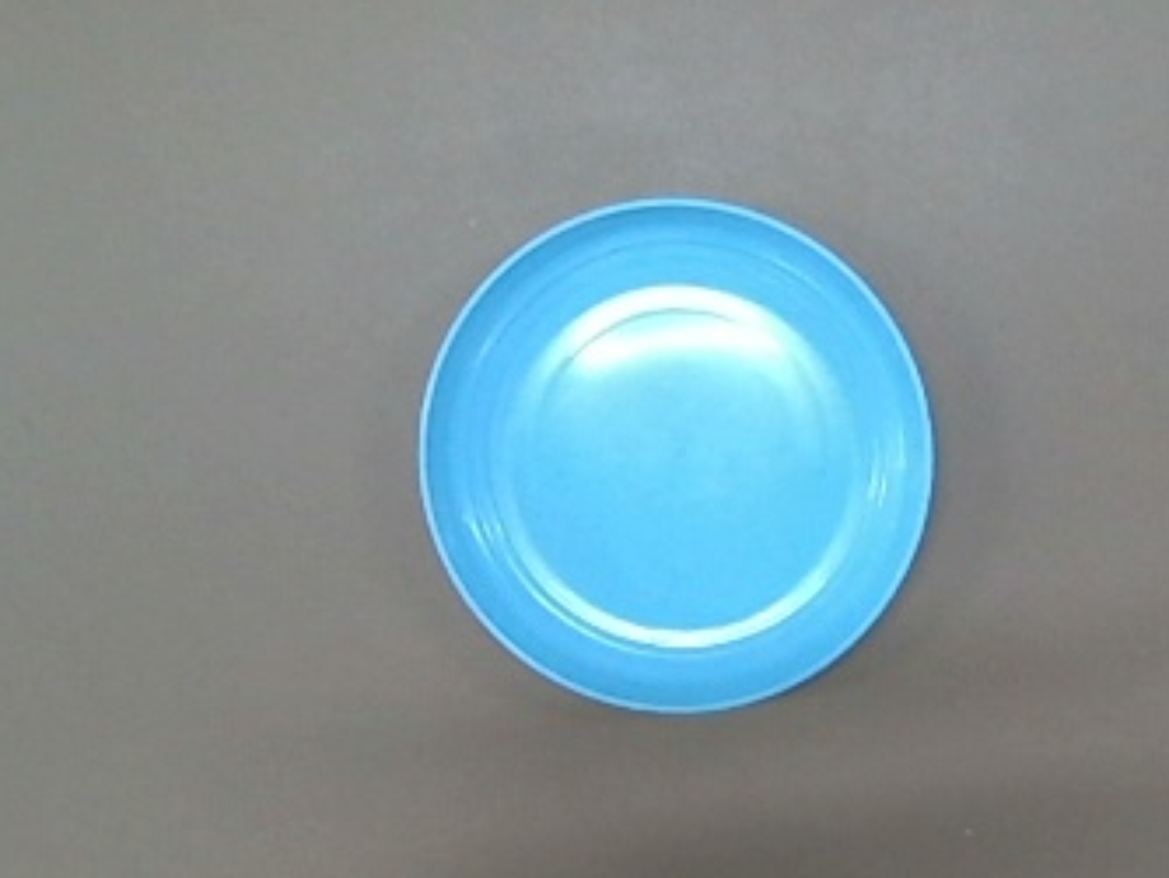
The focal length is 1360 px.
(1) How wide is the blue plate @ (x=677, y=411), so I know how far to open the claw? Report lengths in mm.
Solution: Maybe 197 millimetres.
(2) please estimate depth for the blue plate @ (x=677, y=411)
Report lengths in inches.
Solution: 21.1 inches or so.
